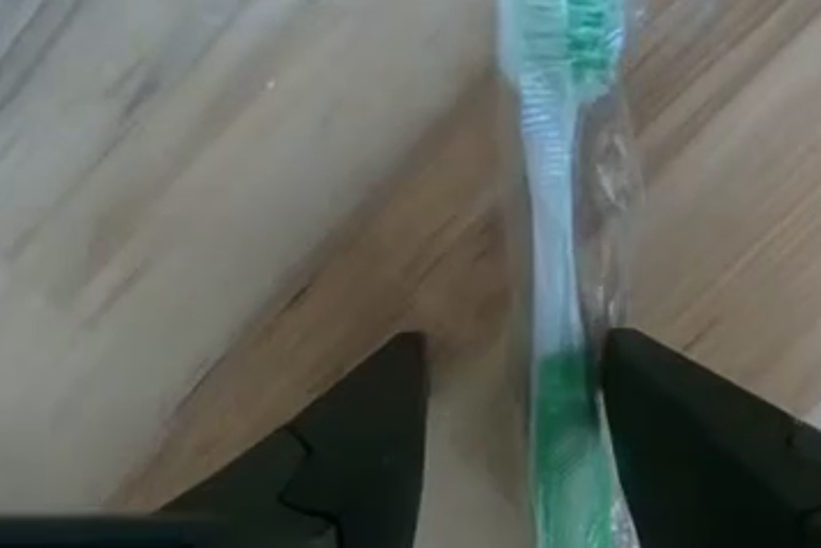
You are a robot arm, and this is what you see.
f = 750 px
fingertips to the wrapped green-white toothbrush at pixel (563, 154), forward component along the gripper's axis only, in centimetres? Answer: approximately 0.7 cm
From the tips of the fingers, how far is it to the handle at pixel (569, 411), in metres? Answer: approximately 0.011 m
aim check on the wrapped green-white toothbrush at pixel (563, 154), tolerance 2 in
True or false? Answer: true
